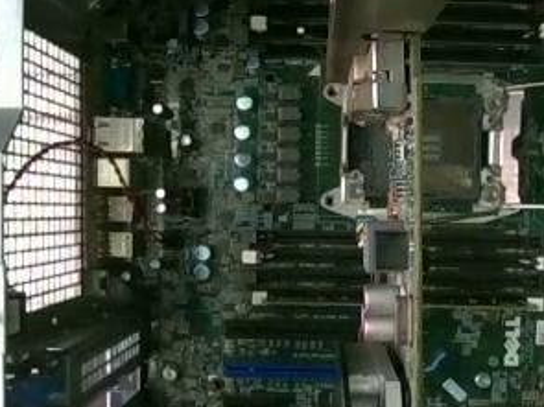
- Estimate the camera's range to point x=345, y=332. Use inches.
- approx. 14.7in
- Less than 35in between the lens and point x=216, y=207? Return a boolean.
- true
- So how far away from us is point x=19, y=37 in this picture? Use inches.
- approx. 10.0in
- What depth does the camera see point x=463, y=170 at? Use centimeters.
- approx. 36.7cm
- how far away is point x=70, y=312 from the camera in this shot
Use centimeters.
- approx. 33.7cm
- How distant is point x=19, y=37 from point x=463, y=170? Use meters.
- approx. 0.218m
